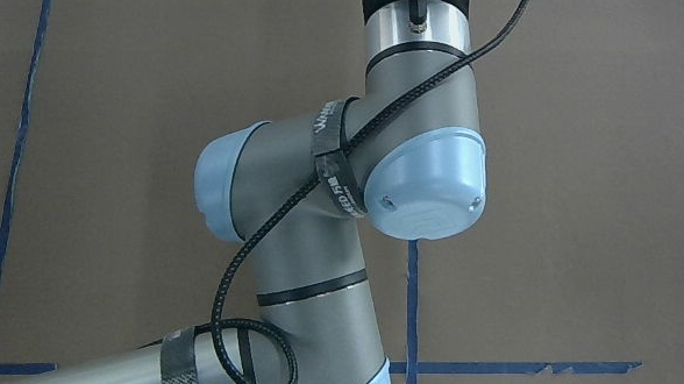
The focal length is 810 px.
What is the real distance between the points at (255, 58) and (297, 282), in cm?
39.1
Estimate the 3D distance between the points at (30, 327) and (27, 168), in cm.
15.8
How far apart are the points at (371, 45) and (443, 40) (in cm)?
5.4
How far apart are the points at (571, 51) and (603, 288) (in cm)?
24.6
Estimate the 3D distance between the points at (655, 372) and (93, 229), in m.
0.556
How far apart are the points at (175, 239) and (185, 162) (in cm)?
7.8
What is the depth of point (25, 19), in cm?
87.7
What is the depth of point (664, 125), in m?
0.845
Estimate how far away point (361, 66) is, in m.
0.861
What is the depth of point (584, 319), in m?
0.772
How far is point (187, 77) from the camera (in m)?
0.857
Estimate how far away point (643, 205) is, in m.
0.814
